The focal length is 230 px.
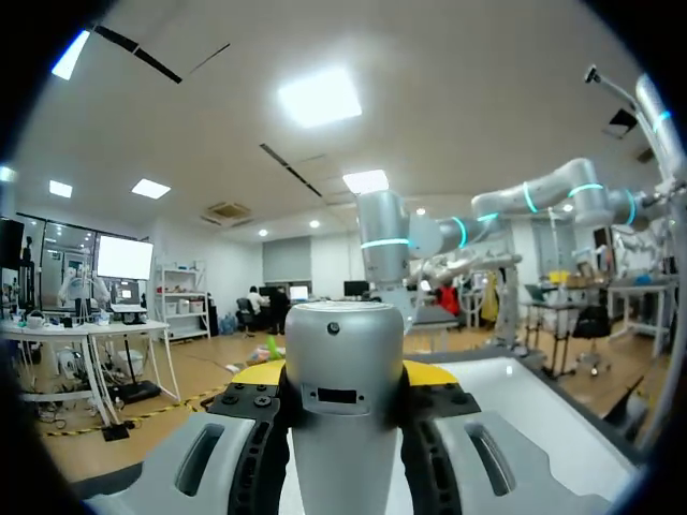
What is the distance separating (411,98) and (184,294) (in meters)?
4.839

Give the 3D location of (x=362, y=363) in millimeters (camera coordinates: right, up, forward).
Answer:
(5, -34, 74)

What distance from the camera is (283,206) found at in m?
4.091

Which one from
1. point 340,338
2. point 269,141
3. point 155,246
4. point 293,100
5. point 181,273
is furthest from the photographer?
point 181,273

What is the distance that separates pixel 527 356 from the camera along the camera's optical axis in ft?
4.578

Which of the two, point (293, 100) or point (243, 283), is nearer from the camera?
point (293, 100)

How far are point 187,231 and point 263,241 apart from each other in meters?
2.100

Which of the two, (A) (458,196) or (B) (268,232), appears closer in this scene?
(A) (458,196)

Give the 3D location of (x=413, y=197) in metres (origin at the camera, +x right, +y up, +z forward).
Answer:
(1.174, 1.212, 3.868)

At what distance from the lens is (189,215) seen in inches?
147.07

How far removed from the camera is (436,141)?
2.277m

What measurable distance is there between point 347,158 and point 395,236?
8.571ft

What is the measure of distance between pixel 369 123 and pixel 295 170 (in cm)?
127.1

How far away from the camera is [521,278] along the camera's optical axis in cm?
410.5

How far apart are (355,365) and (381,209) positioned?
39.6 cm

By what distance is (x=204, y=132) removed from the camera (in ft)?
5.761

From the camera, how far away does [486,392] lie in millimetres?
376

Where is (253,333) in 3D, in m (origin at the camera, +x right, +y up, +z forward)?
(-2.203, -1.584, 4.808)

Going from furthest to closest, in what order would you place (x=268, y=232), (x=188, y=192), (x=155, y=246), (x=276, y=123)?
(x=268, y=232)
(x=155, y=246)
(x=188, y=192)
(x=276, y=123)

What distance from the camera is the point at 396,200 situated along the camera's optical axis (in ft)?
1.460

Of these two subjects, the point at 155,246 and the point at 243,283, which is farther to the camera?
the point at 243,283

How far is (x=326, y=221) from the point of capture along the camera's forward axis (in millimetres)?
4808

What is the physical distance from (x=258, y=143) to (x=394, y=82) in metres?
1.605
